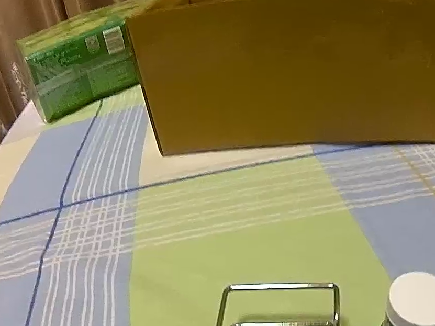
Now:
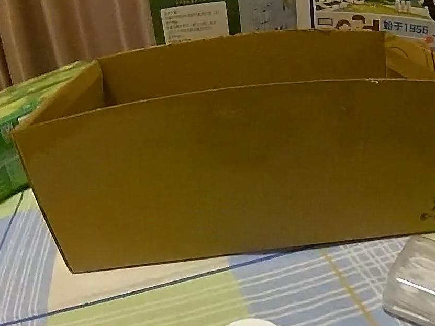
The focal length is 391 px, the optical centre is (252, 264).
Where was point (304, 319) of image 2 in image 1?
[383, 194]
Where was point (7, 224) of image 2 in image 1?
[89, 124]
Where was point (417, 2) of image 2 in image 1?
out of view
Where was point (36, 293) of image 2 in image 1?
[126, 174]
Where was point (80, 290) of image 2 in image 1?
[170, 169]
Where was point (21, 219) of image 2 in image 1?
[103, 120]
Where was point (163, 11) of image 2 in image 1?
out of view
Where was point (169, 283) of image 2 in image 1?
[259, 163]
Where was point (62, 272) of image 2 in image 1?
[151, 156]
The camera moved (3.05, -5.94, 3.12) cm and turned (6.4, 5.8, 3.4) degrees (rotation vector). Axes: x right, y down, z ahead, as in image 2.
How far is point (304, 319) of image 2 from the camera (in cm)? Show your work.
Match in image 1: (383, 194)
Lens distortion: too large to triangulate
Estimated depth ≈ 24.7 cm
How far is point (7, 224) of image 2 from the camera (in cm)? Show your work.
Match in image 1: (89, 124)
Lens distortion: too large to triangulate
Estimated depth ≈ 36.6 cm
